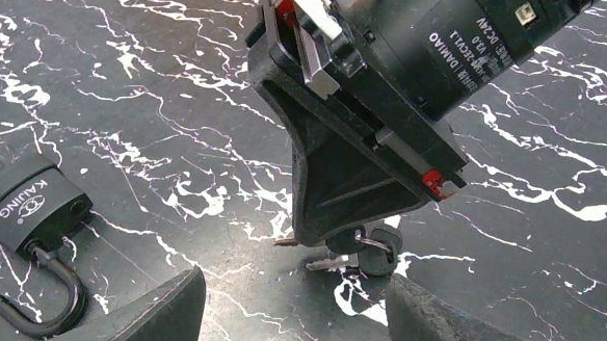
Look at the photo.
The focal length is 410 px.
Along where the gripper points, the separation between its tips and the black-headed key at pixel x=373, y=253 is 6 centimeters.
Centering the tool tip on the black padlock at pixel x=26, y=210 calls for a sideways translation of 16 centimeters to the left.
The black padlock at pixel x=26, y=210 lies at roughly 24 centimeters from the camera.
